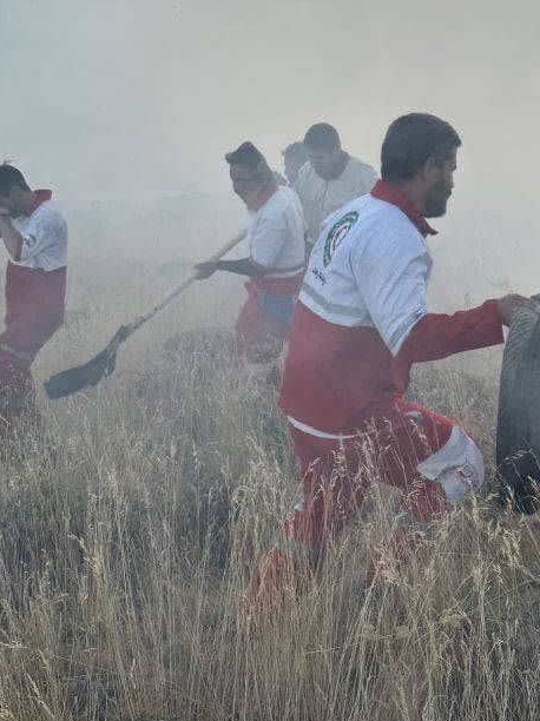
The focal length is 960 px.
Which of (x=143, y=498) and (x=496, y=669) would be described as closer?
(x=496, y=669)

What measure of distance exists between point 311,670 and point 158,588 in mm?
622

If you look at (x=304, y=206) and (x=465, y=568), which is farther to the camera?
(x=304, y=206)

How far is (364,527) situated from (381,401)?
0.52m

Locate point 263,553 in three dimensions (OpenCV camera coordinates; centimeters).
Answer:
(-2, 75, 380)

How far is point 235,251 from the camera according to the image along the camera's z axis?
16387mm

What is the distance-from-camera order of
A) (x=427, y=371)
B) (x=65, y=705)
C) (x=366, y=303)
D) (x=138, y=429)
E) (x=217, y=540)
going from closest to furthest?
(x=65, y=705) < (x=366, y=303) < (x=217, y=540) < (x=138, y=429) < (x=427, y=371)

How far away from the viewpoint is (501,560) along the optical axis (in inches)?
145

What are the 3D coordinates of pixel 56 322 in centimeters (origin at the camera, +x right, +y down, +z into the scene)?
(-145, -26, 659)

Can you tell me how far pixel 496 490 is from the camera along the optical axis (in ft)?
14.4

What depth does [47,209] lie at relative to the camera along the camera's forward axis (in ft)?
20.9

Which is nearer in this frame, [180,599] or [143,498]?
[180,599]

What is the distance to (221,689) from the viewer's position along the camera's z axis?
312cm

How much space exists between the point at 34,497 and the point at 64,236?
240cm

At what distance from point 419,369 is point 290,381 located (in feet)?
13.3

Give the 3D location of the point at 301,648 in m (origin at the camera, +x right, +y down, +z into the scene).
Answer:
(0.09, 0.85, 2.88)

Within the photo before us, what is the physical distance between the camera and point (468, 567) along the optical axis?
143 inches

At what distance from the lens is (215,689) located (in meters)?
2.89

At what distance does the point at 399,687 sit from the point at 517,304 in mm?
1426

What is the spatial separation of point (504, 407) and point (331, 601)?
41.5 inches

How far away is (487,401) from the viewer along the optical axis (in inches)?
269

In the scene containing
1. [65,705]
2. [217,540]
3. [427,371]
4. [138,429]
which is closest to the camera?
[65,705]

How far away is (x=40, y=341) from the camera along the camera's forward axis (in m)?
6.51
